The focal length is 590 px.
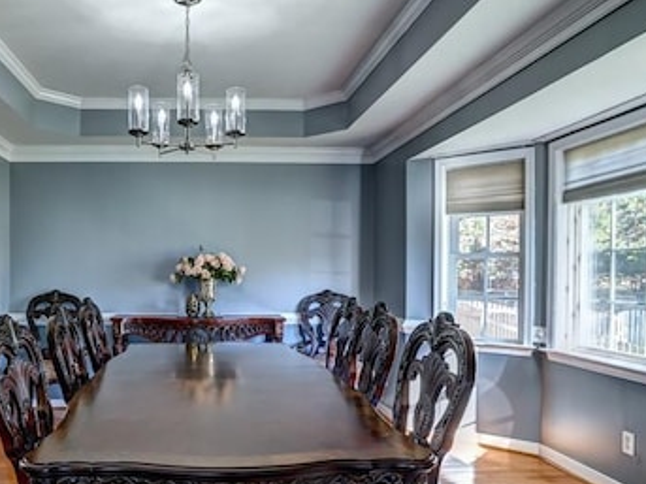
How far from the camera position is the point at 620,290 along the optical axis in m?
3.70

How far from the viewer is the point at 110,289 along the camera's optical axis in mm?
4950

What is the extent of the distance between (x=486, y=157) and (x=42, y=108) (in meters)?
3.27

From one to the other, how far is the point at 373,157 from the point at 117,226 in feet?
7.64

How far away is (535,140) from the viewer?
13.8 ft

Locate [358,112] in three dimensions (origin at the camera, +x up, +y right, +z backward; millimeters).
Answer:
(910, 225, -4350)

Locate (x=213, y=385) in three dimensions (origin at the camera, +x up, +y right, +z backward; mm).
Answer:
(-560, -428, -2234)

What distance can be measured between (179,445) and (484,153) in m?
3.54

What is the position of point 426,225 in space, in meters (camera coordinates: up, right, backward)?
(0.12, 0.76, -4.73)

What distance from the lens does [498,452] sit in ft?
13.6

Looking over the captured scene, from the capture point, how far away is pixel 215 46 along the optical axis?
3627 millimetres

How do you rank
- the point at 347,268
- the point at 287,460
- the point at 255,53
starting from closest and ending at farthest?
the point at 287,460, the point at 255,53, the point at 347,268

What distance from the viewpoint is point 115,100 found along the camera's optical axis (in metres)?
4.55

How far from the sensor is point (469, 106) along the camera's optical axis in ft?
12.4

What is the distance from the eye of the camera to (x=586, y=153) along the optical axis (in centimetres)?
387

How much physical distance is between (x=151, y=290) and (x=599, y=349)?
336 centimetres

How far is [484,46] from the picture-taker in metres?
3.11

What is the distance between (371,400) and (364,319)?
438 mm

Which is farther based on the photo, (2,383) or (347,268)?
(347,268)

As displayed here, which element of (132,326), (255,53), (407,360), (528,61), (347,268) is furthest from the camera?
(347,268)

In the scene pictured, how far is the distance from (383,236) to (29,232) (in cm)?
308

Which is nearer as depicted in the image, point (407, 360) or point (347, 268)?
point (407, 360)

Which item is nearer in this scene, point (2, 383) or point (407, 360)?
point (2, 383)
